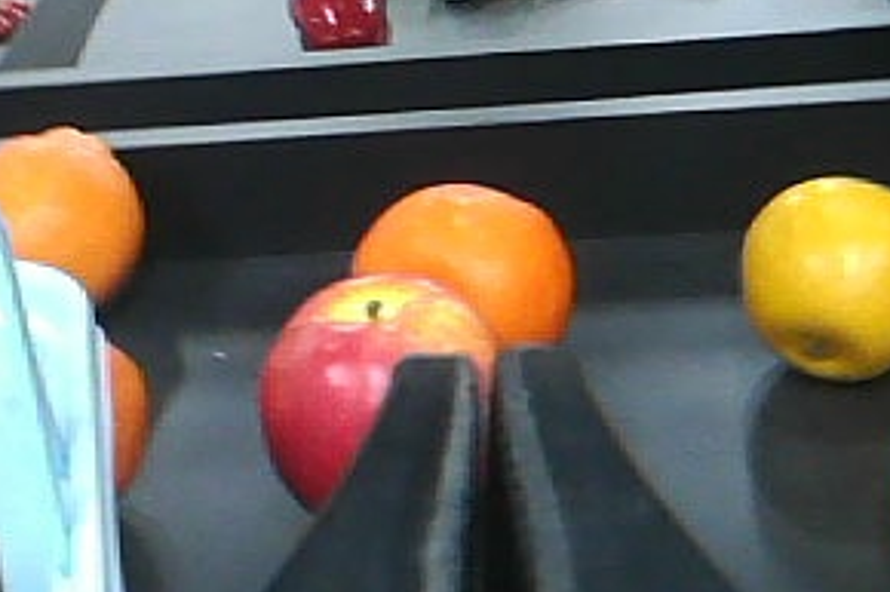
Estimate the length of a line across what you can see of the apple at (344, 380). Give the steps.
Real span ~ 9.0 cm
Edges: (264, 435), (462, 301)
Span in pixels = sqrt((462 - 264)**2 + (435 - 301)**2) = 239 px
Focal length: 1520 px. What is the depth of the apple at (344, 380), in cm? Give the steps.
Depth = focal length * real span / span in pixels = 1520 * 9.0 / 239 = 57.2 cm
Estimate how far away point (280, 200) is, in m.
0.82
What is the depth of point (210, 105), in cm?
91.5
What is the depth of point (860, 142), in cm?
78.1
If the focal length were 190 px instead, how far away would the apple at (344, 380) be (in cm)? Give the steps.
Depth = focal length * real span / span in pixels = 190 * 9.0 / 239 = 7.2 cm
